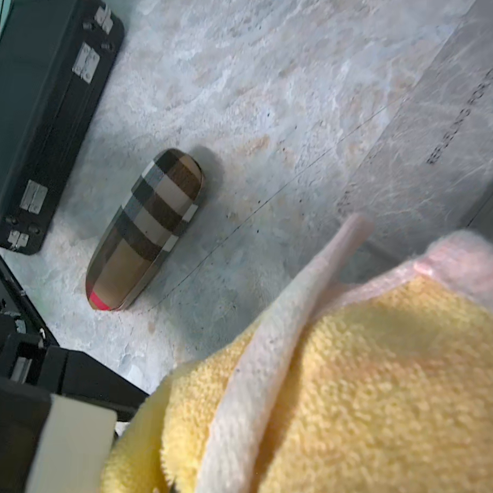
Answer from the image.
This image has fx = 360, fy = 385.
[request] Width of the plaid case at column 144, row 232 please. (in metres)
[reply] approximately 0.061 m
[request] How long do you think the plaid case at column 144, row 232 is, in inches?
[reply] approximately 6.3 in
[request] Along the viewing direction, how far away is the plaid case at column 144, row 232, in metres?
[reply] approximately 0.322 m
